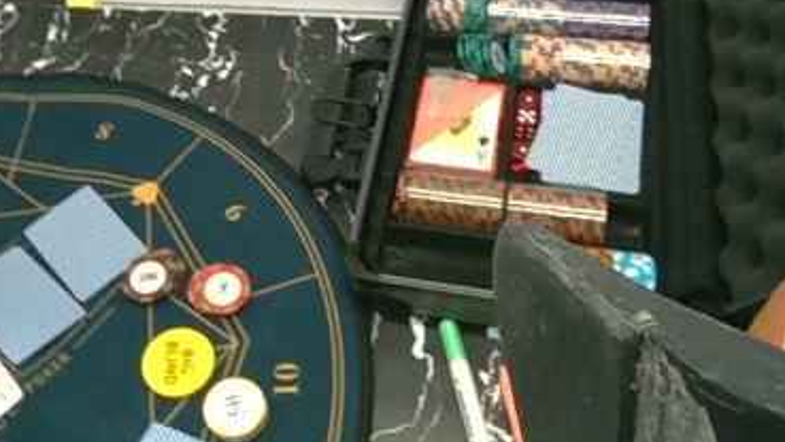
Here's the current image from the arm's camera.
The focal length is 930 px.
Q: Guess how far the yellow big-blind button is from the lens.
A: around 64.0 cm
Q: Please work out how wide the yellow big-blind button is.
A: around 5.1 cm
